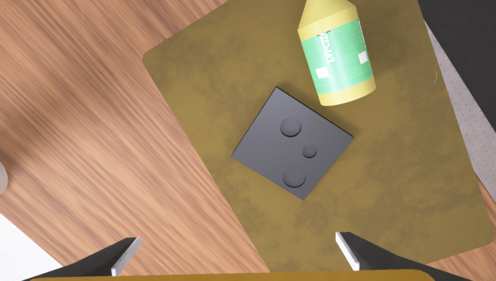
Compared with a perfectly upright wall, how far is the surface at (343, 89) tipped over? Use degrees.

74°.

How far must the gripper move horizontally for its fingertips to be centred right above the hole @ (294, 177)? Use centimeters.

9 cm.

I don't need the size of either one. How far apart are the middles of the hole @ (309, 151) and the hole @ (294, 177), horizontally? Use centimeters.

4 cm.

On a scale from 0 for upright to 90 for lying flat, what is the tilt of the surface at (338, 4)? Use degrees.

46°.

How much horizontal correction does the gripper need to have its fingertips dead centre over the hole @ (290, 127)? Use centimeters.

4 cm.

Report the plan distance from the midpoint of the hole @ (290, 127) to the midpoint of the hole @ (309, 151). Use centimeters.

4 cm.

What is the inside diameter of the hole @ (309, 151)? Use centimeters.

2 cm.

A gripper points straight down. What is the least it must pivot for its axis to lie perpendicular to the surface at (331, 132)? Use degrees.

0°.

